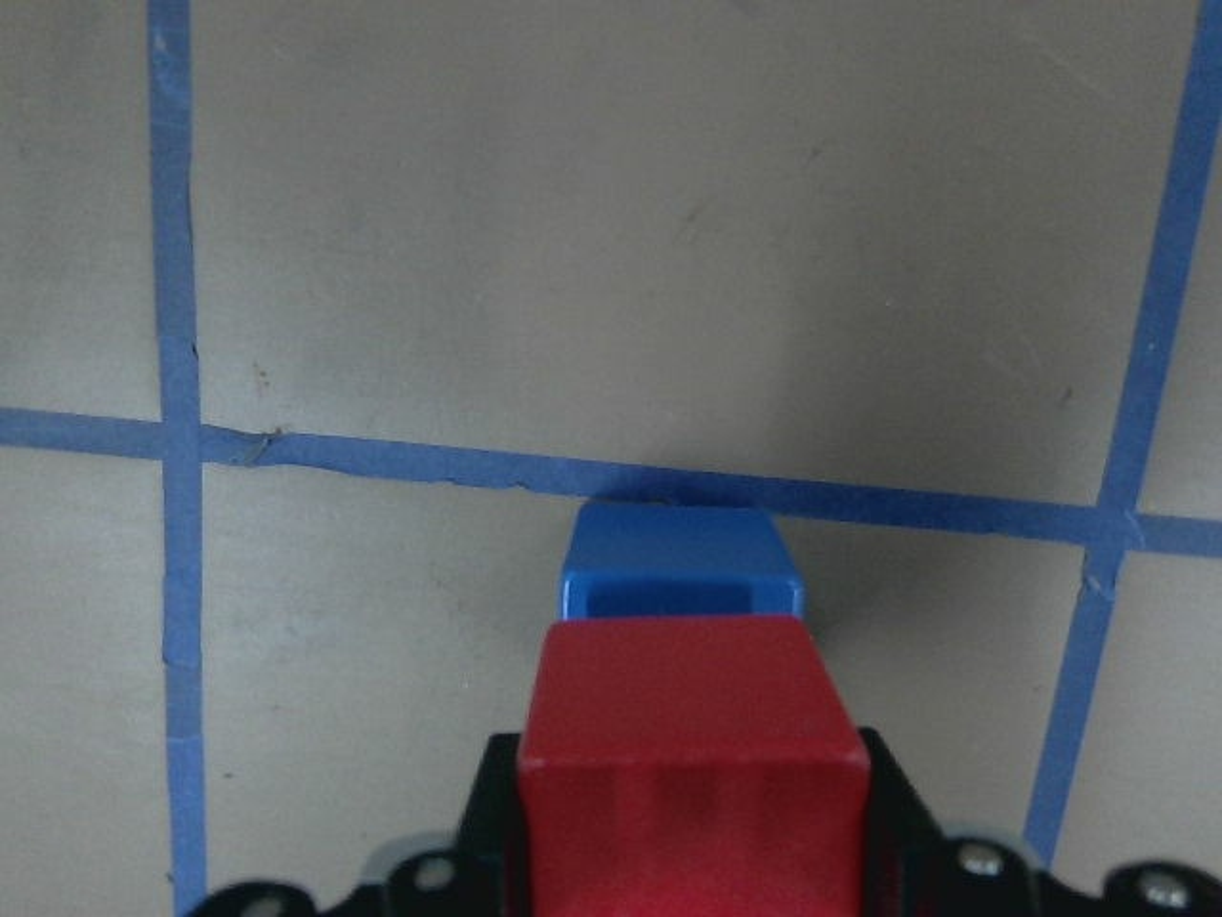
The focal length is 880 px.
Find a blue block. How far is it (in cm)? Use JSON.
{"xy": [638, 558], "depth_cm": 18.5}
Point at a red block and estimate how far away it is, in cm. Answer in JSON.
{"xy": [694, 765], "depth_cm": 12.3}
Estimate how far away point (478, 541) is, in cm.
22.8
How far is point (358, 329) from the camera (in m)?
0.216
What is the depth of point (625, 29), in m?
0.200
